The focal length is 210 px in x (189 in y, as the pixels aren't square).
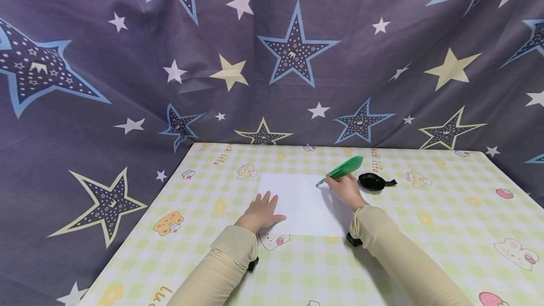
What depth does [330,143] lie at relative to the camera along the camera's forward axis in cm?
74.9

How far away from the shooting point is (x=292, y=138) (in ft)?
2.377

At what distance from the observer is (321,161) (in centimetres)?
68.4

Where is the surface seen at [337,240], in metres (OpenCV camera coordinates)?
(0.133, 0.219, 0.466)

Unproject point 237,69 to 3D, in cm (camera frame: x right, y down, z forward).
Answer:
(-11.9, -26.6, 58.9)

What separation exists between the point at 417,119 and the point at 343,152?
0.830 feet

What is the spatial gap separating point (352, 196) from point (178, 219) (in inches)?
16.83

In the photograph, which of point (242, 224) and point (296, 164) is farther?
point (296, 164)

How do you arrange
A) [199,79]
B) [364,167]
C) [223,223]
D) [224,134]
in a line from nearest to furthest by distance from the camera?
[223,223]
[199,79]
[364,167]
[224,134]

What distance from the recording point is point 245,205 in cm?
55.1

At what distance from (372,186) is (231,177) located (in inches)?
16.33

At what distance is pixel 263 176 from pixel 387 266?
15.23 inches

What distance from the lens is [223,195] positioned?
1.902 ft

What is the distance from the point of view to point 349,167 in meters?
0.481

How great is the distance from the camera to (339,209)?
20.94 inches

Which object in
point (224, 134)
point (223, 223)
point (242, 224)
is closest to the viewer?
point (242, 224)

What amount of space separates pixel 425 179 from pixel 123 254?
805 mm

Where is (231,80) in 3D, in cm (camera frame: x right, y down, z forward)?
(-14.1, -23.9, 61.1)

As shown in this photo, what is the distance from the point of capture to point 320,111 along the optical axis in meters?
0.616

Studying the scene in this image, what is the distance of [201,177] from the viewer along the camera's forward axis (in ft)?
2.090

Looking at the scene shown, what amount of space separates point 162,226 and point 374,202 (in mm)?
540

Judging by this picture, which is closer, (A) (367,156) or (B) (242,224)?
(B) (242,224)
